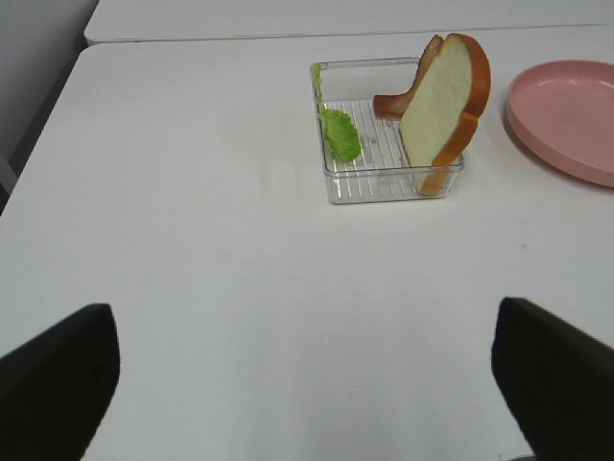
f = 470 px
Query: In the left-right direction, how far is the ruffled green toy lettuce leaf at pixel (340, 133) from the fingers? Answer in a sentence.
Result: In the left-right direction, the ruffled green toy lettuce leaf at pixel (340, 133) is displaced from the claw by 4.4 cm to the right.
Query: Estimate how far from the lens the ruffled green toy lettuce leaf at pixel (340, 133) is. Answer in a sentence.
Result: The ruffled green toy lettuce leaf at pixel (340, 133) sits 51.3 cm from the camera.
